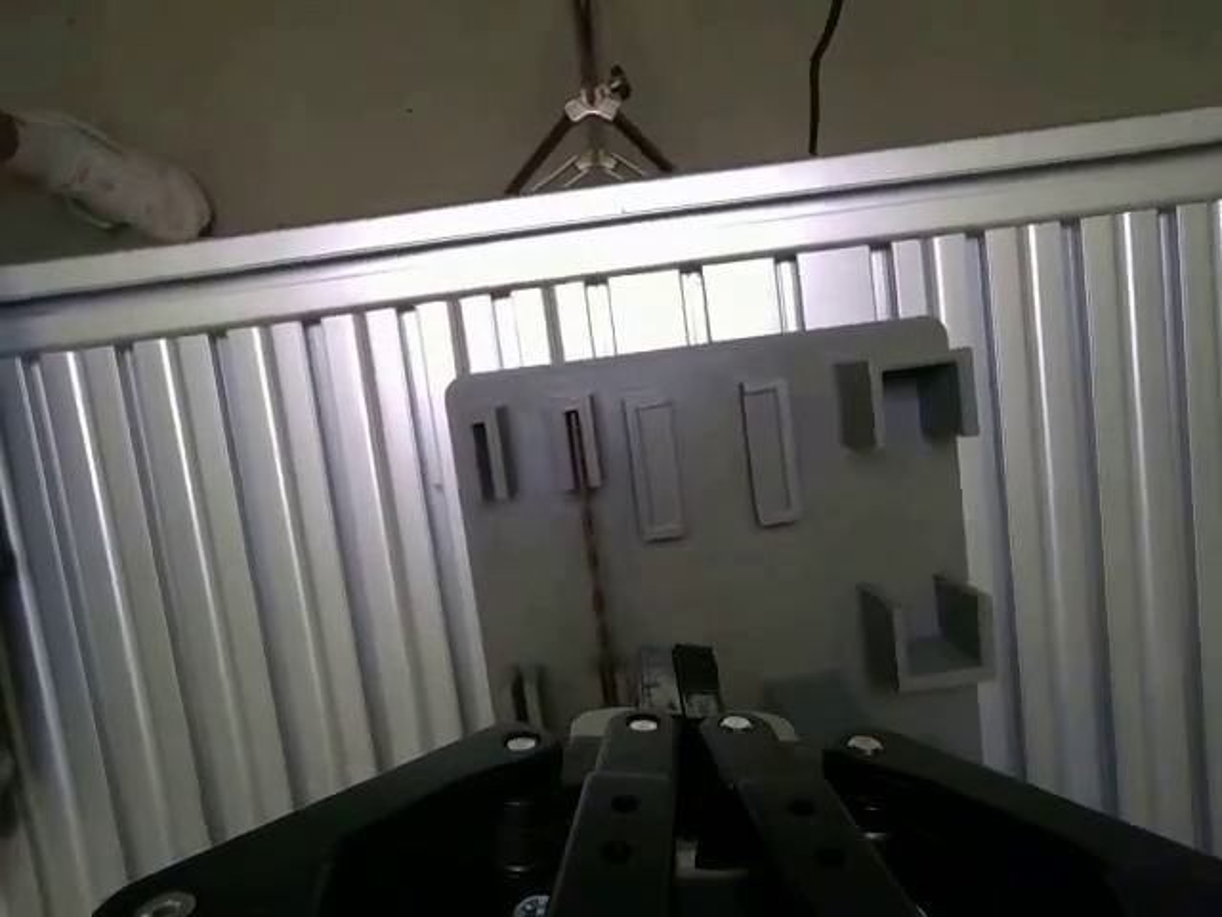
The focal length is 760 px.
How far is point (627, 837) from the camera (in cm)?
8.3
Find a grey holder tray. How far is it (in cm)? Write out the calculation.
Pixel: (774, 476)
Edge pixels: (473, 576), (962, 535)
Apparent span = √((962 − 473)² + (576 − 535)²) = 491 px
Real span ≈ 20.5 cm
Distance from the camera = focal length × real span / apparent span = 760 × 20.5 / 491 = 31.7 cm
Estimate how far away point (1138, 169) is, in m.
0.31
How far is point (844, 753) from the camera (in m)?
0.11
